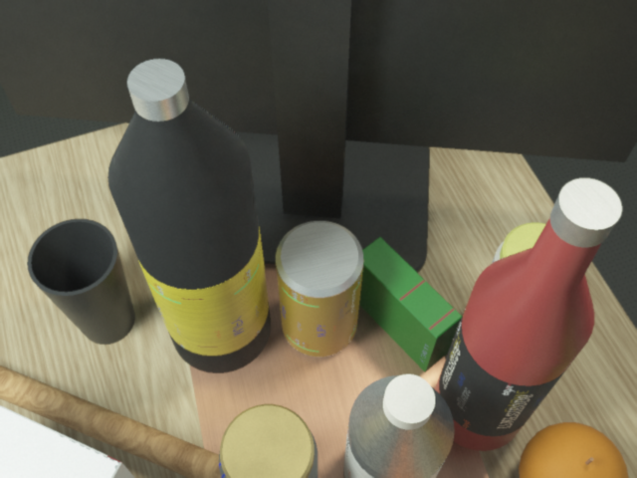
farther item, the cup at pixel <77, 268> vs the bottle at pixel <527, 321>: The cup
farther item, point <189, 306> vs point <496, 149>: Point <496, 149>
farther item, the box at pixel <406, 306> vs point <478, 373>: The box at pixel <406, 306>
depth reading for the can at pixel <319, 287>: 54.4 cm
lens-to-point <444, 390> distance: 57.0 cm
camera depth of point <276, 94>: 56.9 cm
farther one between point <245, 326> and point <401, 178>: Point <401, 178>
